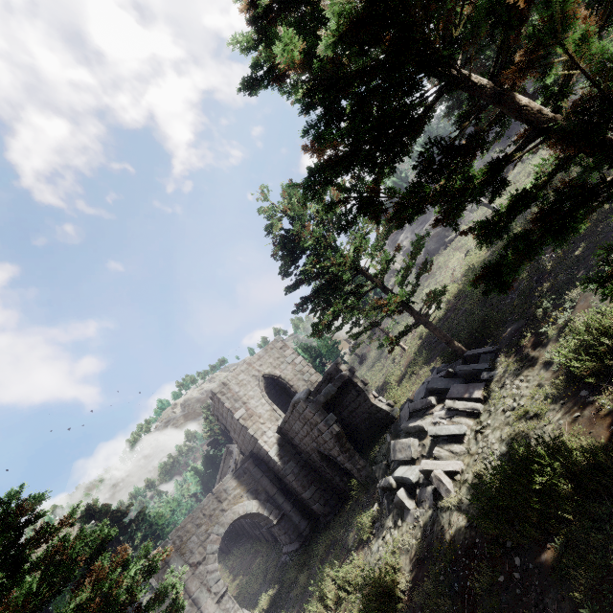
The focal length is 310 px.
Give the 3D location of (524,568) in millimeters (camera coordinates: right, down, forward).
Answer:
(3455, 4153, 4859)

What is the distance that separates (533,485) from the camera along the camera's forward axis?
17.1 feet

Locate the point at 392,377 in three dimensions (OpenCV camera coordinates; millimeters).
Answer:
(5620, 4678, 20094)

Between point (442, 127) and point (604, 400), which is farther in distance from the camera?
point (442, 127)

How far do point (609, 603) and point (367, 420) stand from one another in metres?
13.8

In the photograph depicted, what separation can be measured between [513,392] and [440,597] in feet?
15.9

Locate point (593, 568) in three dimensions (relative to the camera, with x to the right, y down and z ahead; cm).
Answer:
(370, 338, 395)

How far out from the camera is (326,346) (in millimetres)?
58625

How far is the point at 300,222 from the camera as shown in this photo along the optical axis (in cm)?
1279

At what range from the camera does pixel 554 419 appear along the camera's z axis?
20.7ft

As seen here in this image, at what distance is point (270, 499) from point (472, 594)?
1529 centimetres

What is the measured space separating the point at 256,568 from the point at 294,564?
31.4 ft

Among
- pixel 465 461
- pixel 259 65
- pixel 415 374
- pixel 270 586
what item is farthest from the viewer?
pixel 270 586

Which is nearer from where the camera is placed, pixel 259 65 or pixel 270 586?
pixel 259 65

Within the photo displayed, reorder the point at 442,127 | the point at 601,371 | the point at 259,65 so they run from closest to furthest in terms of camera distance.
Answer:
the point at 259,65 → the point at 601,371 → the point at 442,127

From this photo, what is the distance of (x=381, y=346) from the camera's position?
41.7 ft

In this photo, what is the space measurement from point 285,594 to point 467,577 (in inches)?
540

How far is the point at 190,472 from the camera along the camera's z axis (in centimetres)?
5591

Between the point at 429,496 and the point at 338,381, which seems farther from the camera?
the point at 338,381

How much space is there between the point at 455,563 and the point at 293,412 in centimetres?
961

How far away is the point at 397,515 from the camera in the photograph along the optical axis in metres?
9.67

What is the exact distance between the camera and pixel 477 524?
245 inches

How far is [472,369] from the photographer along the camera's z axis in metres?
10.1
